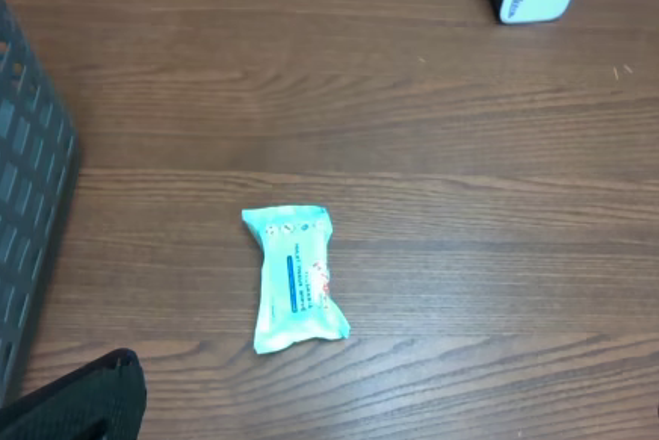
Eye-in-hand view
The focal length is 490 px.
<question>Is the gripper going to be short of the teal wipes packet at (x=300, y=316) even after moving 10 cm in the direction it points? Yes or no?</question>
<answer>yes</answer>
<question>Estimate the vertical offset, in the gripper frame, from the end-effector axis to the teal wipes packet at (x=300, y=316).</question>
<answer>down: 18.5 cm</answer>
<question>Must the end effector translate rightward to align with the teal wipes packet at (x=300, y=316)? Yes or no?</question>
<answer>no</answer>
